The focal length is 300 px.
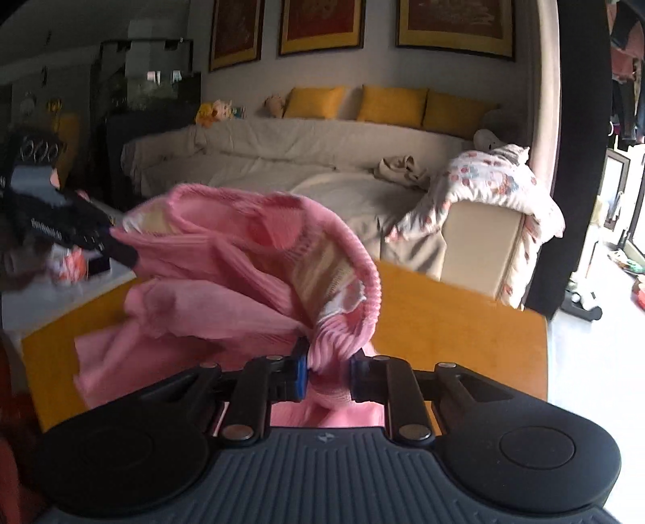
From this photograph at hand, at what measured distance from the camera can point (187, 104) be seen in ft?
7.384

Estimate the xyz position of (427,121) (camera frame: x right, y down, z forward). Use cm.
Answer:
(53.3, -80.4, 137.5)

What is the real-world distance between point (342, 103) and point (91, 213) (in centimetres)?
177.6

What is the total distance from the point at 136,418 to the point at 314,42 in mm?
2222

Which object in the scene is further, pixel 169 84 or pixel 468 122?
pixel 169 84

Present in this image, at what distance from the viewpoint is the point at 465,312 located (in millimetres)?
395

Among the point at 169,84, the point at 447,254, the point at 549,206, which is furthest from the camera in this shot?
the point at 169,84

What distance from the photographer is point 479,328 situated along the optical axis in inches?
14.31

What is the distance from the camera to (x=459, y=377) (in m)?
0.079

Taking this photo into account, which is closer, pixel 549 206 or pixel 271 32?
pixel 549 206

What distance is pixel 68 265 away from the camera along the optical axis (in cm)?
55.9

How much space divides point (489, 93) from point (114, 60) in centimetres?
304.1

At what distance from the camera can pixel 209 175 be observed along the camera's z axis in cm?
148.4

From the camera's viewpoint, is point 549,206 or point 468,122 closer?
point 549,206

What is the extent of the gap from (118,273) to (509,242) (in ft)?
3.470

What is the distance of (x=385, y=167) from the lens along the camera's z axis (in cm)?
132.9

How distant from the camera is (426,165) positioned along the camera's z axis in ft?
4.393

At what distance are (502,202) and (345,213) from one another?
528mm

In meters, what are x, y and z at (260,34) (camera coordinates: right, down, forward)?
(-0.518, -1.887, 1.769)

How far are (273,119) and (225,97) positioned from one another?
0.792 meters

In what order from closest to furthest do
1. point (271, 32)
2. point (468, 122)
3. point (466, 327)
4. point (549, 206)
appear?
point (466, 327)
point (549, 206)
point (468, 122)
point (271, 32)

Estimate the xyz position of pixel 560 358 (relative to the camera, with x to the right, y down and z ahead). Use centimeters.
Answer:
(105.5, 37.8, 100.9)

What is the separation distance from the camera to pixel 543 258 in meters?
1.096
